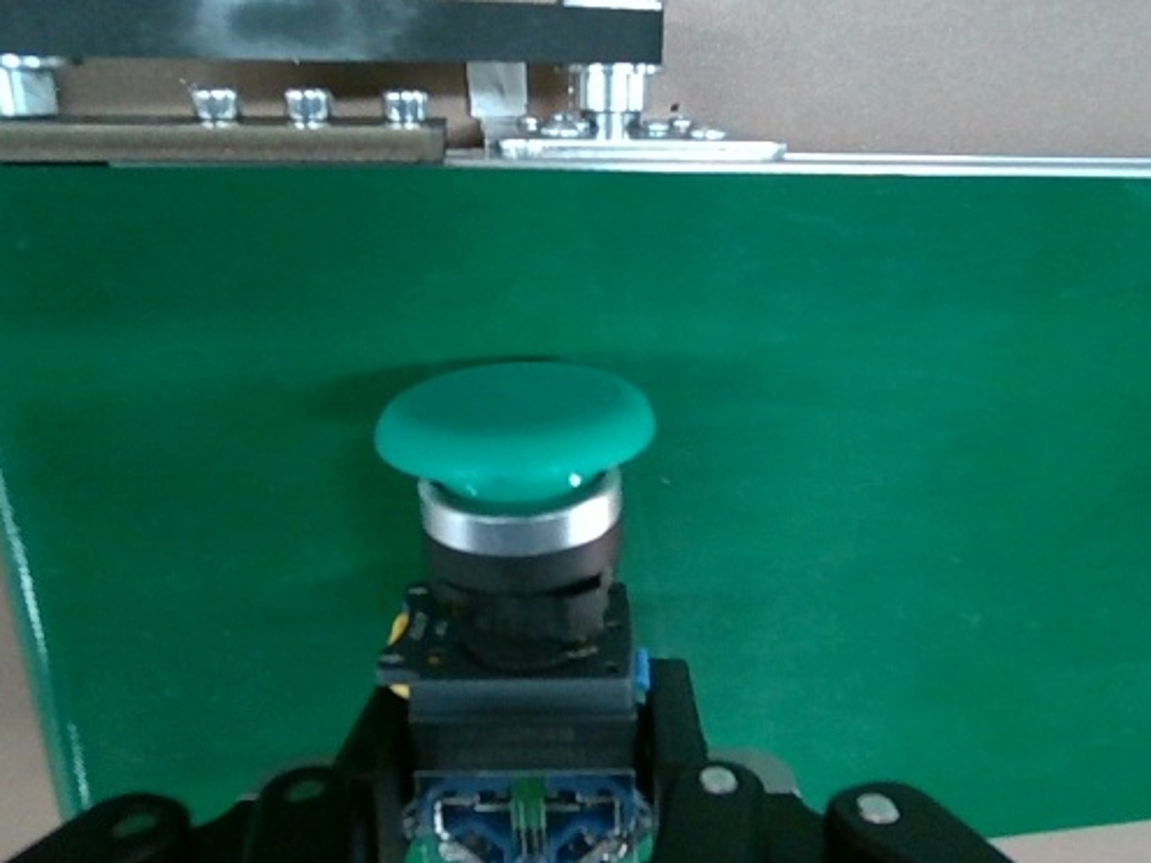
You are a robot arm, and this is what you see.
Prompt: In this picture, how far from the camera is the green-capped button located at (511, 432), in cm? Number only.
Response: 12.5

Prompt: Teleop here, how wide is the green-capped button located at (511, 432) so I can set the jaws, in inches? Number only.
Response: 1.5

